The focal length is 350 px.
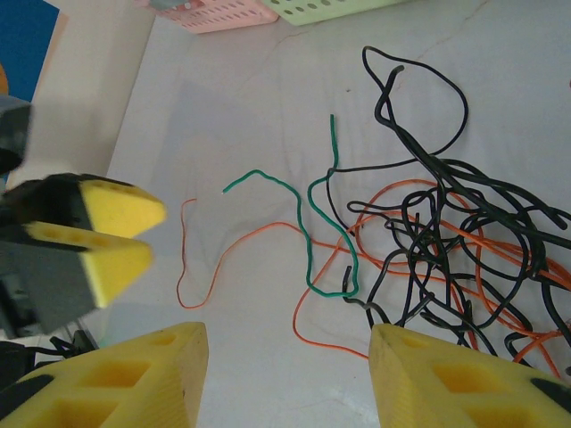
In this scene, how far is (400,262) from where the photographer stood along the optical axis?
202 mm

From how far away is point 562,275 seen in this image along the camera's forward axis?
14.7 cm

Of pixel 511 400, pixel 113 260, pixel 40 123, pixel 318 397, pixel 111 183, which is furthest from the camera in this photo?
pixel 40 123

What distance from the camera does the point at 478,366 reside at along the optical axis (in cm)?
6.9

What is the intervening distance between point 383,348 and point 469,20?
0.691 feet

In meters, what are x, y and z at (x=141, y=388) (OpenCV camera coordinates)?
(-0.025, 0.030, 0.061)

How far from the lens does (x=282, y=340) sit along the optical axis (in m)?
0.253

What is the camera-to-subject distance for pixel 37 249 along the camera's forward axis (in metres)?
0.172

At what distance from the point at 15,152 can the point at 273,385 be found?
225 mm

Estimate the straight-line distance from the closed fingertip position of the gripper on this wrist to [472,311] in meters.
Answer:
0.119

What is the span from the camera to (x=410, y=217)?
8.01 inches

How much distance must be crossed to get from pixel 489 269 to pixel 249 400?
0.194 metres

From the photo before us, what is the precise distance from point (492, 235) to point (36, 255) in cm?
22.7

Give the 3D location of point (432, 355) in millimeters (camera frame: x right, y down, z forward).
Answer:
(31, 29, 73)

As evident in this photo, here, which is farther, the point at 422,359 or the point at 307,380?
the point at 307,380

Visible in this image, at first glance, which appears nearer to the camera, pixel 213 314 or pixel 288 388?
pixel 288 388

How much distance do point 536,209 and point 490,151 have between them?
0.040 metres

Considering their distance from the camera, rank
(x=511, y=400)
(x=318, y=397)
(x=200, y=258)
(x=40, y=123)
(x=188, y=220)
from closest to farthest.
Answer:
(x=511, y=400), (x=318, y=397), (x=200, y=258), (x=188, y=220), (x=40, y=123)

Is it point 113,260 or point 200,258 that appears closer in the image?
point 113,260

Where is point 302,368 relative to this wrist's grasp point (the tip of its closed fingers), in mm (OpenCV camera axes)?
(11, 70, 140)

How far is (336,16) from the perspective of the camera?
0.280 m

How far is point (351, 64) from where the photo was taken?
0.872ft

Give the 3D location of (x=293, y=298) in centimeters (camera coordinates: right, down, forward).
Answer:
(0.7, 6.1, 25.4)

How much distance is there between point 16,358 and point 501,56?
535 mm

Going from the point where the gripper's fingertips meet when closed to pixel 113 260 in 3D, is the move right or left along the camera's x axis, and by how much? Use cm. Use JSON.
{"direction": "left", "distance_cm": 9.4}

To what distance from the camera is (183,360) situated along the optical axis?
0.075m

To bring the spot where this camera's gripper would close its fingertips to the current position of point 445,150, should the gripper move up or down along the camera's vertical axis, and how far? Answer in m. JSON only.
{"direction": "up", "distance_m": 0.070}
